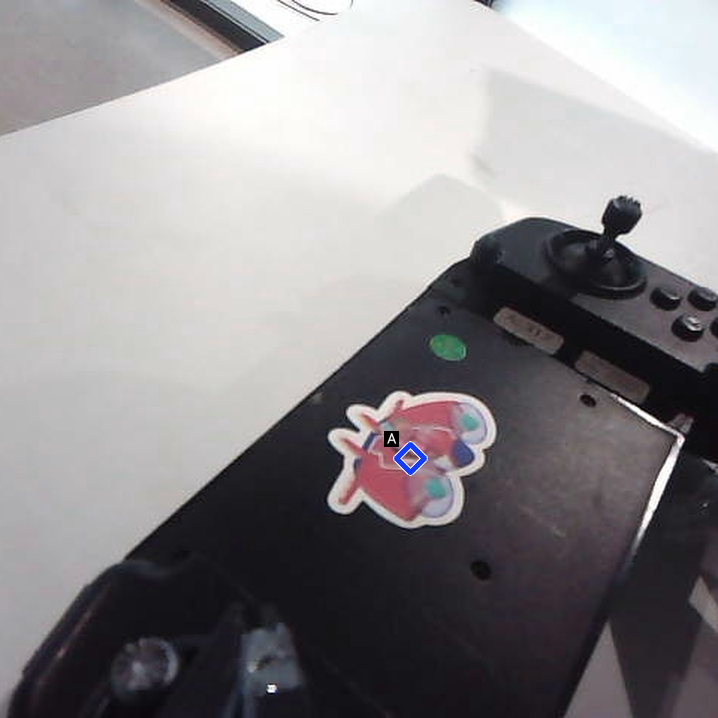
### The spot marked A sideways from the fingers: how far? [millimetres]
Probably 31 millimeters to the right.

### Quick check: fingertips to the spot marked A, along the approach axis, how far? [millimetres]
Still 62 millimeters.

